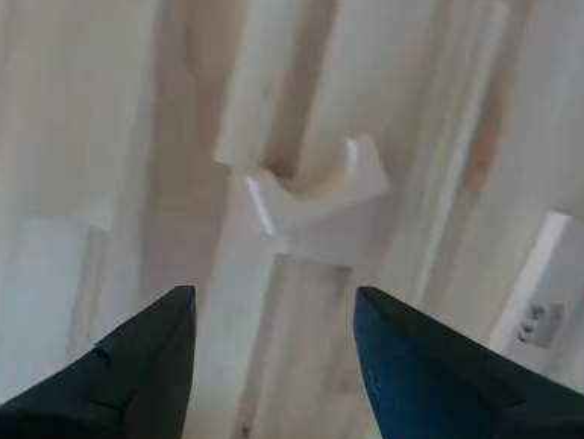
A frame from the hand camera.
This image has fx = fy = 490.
What's the range from the camera to the point at [486, 351]?
Answer: 8.0cm
Between the point at [420, 173] and the point at [205, 28], what's the distance?
Answer: 13.9cm
Tell me the distance between the camera and the point at [207, 18].
Answer: 24.4cm
Checking: how far is the point at [420, 173] from my camera right now?
Answer: 28.0cm
